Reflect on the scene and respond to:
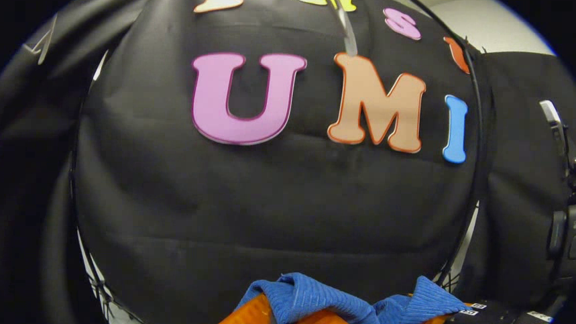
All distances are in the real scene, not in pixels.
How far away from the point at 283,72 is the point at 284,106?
11.1 cm

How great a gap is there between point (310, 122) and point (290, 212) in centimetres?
26.3

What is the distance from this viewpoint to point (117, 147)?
42.7 centimetres

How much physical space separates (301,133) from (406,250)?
56.6 centimetres

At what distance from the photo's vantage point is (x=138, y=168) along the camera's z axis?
17.50 inches

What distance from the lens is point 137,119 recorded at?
441mm

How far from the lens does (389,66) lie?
0.555 meters

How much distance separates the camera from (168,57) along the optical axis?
45.8 centimetres

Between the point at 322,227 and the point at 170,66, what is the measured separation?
642 mm

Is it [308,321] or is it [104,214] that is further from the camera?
[104,214]

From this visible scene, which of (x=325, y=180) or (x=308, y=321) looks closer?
(x=308, y=321)

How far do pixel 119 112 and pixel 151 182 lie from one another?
24.2 centimetres

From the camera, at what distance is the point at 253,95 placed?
0.515m

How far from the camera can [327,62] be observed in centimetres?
53.8

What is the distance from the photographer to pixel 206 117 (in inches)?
19.23

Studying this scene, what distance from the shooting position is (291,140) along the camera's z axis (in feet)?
1.732

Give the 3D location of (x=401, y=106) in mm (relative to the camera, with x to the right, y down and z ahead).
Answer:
(340, -200, 566)

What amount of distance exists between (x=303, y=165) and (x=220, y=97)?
283mm

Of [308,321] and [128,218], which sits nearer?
[308,321]

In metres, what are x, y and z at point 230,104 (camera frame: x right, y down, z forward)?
(-0.140, -0.164, 0.503)

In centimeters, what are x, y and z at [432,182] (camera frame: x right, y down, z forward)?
(48.6, 5.7, 60.3)
